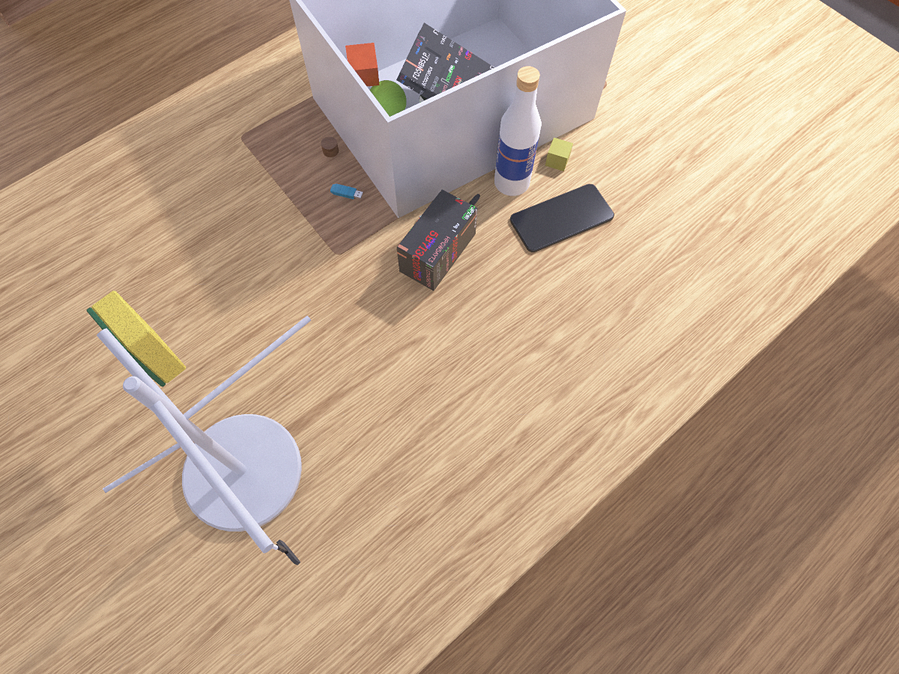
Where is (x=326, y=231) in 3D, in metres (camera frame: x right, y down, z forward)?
(-0.198, -0.171, 1.048)

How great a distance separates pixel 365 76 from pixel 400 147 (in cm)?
22.1

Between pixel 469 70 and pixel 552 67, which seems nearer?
pixel 552 67

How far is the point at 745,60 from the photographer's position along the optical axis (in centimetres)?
121.1

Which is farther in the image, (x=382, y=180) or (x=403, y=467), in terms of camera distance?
(x=382, y=180)

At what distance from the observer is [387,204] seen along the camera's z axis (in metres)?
1.070

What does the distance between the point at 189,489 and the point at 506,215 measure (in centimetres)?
62.8

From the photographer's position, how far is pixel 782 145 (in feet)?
3.707

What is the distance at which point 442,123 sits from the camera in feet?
3.028

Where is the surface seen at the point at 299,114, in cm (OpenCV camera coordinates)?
(-26.4, -39.2, 114.6)

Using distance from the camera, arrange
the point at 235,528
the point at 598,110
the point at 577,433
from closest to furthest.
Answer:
the point at 235,528, the point at 577,433, the point at 598,110

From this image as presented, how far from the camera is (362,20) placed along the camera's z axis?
1.076m

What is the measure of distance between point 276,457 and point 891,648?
1410mm

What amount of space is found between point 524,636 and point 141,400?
3.666 feet

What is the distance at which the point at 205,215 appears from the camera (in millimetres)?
1060

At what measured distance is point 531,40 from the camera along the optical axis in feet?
3.891

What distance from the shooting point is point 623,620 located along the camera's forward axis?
56.54 inches
